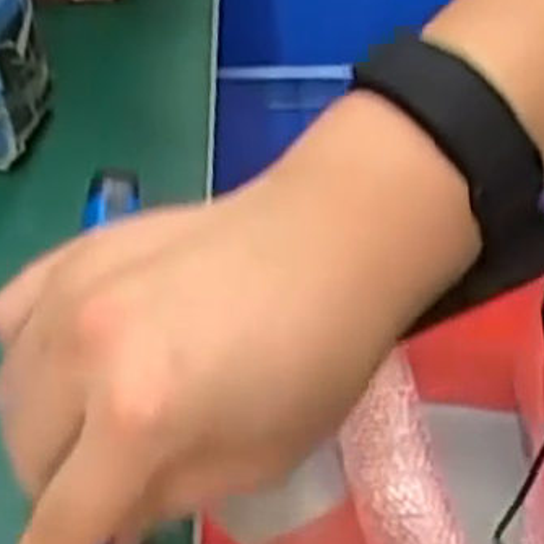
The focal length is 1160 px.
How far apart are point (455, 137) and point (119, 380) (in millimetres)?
113

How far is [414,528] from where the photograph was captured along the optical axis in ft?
3.634

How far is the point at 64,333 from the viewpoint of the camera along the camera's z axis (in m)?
0.306

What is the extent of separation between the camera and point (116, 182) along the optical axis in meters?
0.384

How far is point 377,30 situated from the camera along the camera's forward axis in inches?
65.38

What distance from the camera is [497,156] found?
0.321 m

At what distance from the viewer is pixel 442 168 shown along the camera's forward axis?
32.2 cm

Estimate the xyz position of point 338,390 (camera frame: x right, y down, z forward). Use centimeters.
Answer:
(1.8, 3.2, 31.8)

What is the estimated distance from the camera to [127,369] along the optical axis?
0.292 meters

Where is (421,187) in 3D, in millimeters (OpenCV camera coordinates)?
(40, -23, 320)

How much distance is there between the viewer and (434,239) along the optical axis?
1.048 feet

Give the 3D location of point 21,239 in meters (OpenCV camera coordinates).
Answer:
(-0.104, -0.014, 0.479)

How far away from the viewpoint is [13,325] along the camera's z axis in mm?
333

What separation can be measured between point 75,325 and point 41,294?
26 millimetres
